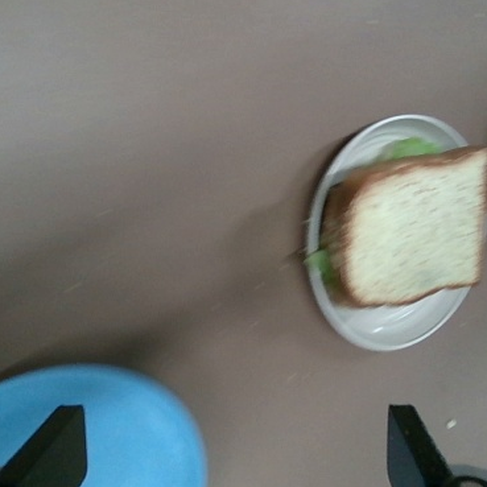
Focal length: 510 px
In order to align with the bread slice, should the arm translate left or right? right
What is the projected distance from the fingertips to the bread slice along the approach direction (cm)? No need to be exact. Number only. 22
